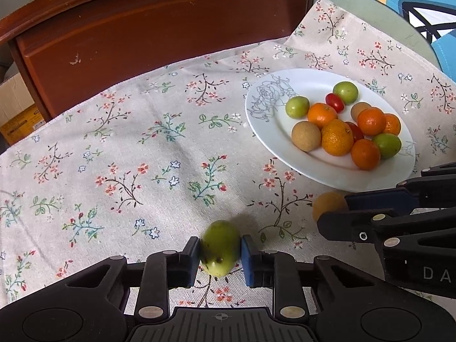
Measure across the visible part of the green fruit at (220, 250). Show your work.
Actual size ~ 3.6 cm
Opposite edges: (220, 220), (220, 277)
Size in the image = 277 - 220 = 57 px
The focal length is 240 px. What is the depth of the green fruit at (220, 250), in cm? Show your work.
Depth = focal length * actual size / size in the image = 240 * 3.6 / 57 = 15.2 cm
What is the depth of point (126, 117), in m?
0.26
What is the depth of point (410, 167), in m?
0.20
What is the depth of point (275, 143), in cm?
21.5
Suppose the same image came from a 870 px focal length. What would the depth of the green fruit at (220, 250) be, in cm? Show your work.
Depth = focal length * actual size / size in the image = 870 * 3.6 / 57 = 54.9 cm
